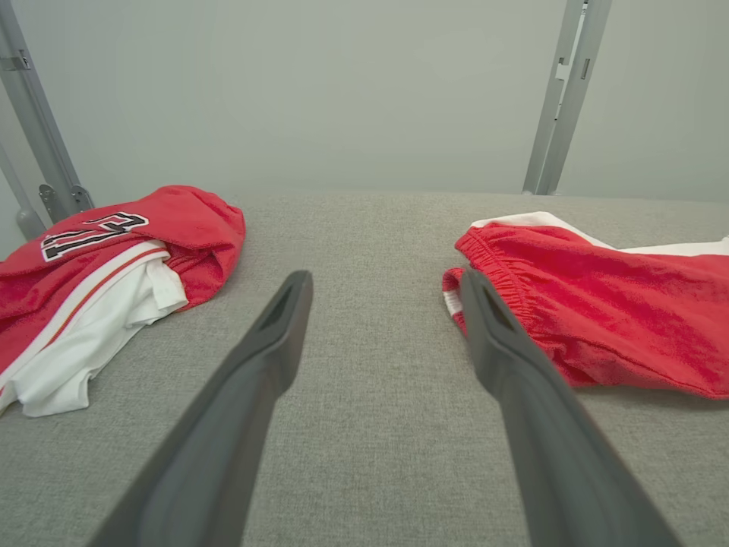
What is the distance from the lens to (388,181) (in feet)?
2.598

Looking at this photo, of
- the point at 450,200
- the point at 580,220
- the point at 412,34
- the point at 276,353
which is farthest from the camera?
the point at 412,34

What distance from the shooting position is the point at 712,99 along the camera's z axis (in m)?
0.671

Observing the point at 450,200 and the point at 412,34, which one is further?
the point at 412,34

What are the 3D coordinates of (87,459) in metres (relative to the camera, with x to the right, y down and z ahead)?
(-0.147, 0.099, 0.198)

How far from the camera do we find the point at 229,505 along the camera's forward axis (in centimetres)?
6.2

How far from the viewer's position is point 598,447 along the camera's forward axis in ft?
0.190

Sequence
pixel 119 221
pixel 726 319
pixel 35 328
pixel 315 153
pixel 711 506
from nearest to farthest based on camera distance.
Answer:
1. pixel 711 506
2. pixel 726 319
3. pixel 35 328
4. pixel 119 221
5. pixel 315 153

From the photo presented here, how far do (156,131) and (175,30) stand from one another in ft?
0.649

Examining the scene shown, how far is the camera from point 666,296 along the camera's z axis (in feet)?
0.763

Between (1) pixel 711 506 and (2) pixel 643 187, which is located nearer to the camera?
(1) pixel 711 506

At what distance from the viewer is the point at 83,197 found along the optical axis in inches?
32.68

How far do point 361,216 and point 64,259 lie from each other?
0.257 m

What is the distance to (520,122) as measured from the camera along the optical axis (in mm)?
714

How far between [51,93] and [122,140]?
149 mm

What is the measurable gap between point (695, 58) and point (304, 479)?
0.933m

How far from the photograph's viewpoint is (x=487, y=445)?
19.8 centimetres

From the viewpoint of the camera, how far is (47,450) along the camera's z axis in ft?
0.661

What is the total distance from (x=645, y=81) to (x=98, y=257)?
0.900 meters

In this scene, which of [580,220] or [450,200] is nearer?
[580,220]

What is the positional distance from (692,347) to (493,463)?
0.464 ft

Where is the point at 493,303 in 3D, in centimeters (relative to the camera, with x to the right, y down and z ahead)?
(3.2, 0.7, 9.1)

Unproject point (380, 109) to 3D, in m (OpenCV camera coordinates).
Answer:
(0.031, -0.318, 0.709)
